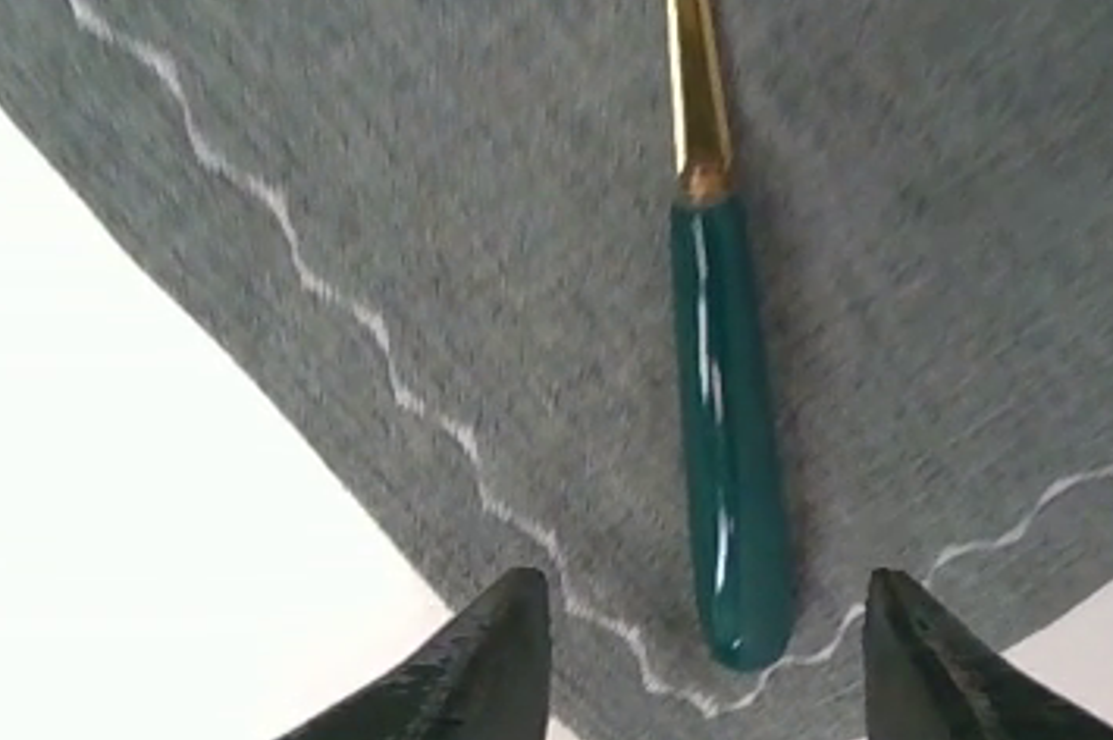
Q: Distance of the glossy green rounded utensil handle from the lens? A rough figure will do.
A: 8in.
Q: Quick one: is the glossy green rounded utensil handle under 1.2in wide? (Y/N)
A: Y.
